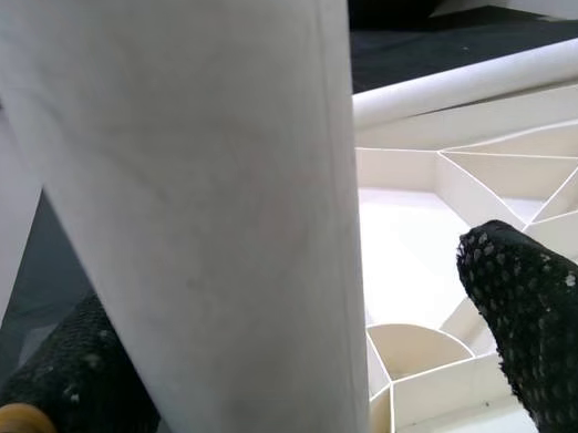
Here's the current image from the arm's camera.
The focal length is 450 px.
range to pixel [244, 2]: 1.6 inches.
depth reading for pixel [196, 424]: 2.6 inches.
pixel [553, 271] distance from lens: 2.9 inches.
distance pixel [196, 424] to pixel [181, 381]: 0.4 inches.
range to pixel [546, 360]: 2.7 inches.
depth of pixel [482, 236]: 3.6 inches.
